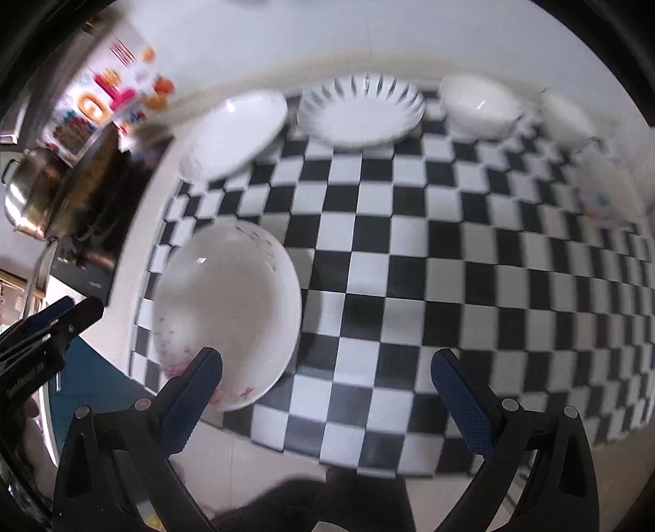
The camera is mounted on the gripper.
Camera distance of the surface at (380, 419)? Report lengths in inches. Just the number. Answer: 7.7
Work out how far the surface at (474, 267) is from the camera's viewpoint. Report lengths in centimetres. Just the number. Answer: 21.4
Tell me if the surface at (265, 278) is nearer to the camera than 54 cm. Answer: yes
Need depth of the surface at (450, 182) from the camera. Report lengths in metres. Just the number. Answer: 0.241
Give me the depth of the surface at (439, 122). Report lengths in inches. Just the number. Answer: 10.4
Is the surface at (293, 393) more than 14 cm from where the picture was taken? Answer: yes
